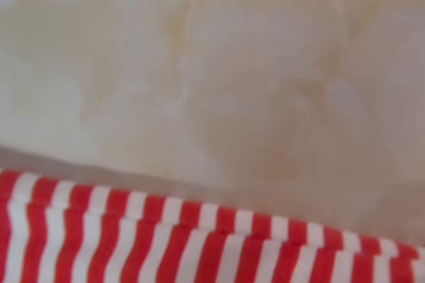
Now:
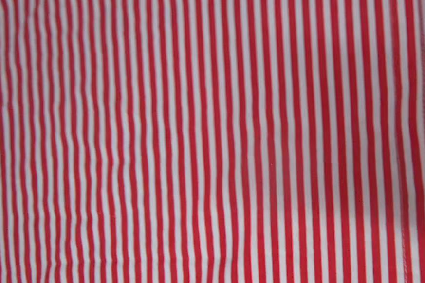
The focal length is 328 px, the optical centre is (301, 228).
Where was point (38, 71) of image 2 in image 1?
out of view
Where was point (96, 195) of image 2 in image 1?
out of view
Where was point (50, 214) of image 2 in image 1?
out of view
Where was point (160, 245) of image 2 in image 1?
out of view
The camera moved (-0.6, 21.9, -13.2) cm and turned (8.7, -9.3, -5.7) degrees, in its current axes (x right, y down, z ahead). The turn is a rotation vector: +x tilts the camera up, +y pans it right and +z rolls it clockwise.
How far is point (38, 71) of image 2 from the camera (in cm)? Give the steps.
Match in image 1: out of view, so can't triangulate
Estimated depth ≈ 25.7 cm
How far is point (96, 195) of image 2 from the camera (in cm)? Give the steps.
Match in image 1: out of view, so can't triangulate
Estimated depth ≈ 24.5 cm
